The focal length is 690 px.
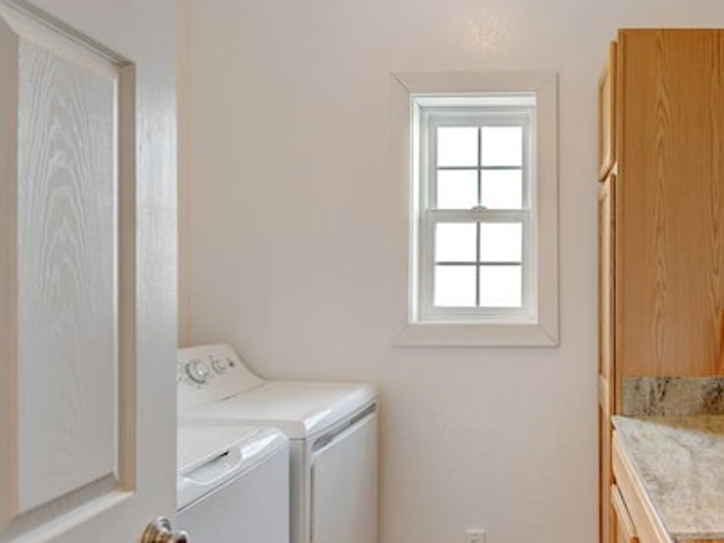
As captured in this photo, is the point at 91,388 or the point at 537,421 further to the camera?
the point at 537,421

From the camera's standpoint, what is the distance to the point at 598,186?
2.46 metres

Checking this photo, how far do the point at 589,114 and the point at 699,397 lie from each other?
1106 mm

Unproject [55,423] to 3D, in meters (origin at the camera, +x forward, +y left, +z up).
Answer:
(0.76, 0.32, -0.16)

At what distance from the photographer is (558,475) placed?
248cm

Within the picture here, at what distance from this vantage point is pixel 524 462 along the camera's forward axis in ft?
8.20

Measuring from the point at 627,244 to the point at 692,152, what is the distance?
1.07 ft

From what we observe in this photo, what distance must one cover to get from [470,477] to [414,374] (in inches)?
17.1

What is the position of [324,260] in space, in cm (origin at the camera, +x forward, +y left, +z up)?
(264, 14, 4)

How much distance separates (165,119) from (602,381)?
1836mm

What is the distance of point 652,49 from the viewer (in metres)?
1.97

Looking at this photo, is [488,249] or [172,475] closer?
[172,475]

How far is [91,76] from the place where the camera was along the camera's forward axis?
33.3 inches

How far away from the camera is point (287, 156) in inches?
105

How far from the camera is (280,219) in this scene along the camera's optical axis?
2.67 m

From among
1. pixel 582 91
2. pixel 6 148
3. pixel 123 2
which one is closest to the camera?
pixel 6 148

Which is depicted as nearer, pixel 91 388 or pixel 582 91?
pixel 91 388

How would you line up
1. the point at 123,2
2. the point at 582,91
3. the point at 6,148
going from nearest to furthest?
the point at 6,148
the point at 123,2
the point at 582,91

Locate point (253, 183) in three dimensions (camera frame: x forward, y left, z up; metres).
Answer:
(2.69, 0.40, 0.33)

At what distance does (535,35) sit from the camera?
8.30ft

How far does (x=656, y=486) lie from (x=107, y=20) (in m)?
1.23

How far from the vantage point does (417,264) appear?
2.68 metres

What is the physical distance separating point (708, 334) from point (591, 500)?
0.86m
